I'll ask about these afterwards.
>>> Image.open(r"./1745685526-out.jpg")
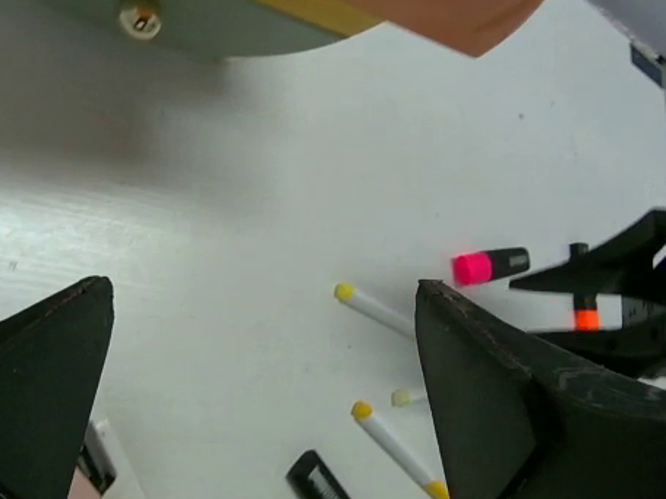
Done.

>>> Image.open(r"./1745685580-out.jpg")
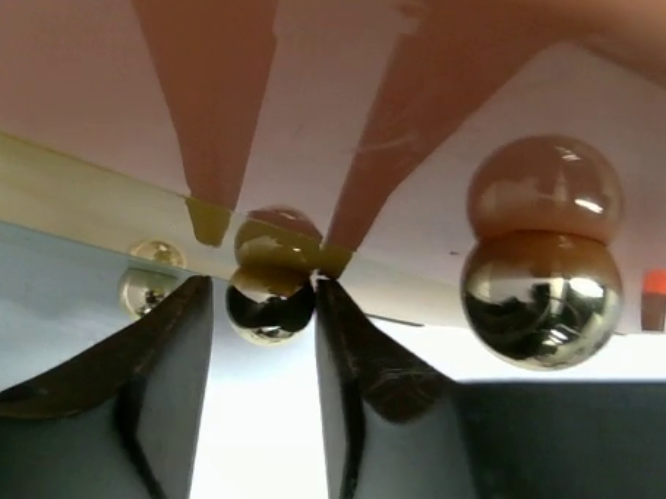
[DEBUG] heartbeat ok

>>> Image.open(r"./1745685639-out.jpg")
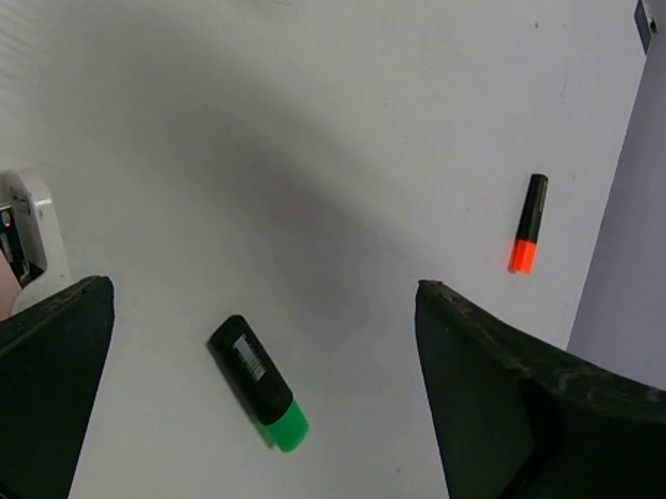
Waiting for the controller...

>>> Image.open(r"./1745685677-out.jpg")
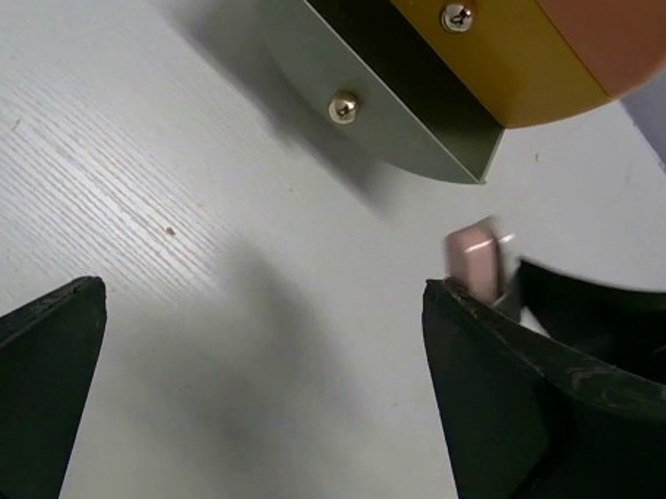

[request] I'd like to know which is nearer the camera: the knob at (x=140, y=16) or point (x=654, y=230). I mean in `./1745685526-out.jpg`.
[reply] knob at (x=140, y=16)
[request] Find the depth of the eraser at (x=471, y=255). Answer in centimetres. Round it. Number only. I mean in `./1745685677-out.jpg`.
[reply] 30
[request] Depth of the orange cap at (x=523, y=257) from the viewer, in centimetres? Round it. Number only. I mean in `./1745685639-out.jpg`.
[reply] 62
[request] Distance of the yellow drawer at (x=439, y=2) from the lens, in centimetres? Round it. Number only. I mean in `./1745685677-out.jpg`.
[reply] 36
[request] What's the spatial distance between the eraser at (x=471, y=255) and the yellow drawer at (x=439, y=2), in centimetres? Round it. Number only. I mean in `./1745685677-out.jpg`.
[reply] 17
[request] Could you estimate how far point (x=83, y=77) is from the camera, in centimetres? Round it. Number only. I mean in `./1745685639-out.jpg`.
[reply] 23
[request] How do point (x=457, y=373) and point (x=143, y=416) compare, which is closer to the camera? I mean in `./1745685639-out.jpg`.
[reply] point (x=457, y=373)
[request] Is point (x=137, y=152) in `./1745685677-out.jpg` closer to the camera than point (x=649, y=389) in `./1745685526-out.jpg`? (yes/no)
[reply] No.
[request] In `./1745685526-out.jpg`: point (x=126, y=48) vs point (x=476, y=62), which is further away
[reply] point (x=476, y=62)
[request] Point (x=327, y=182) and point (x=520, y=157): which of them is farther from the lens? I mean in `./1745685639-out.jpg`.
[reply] point (x=520, y=157)
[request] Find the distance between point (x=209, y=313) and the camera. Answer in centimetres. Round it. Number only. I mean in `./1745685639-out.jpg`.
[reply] 31
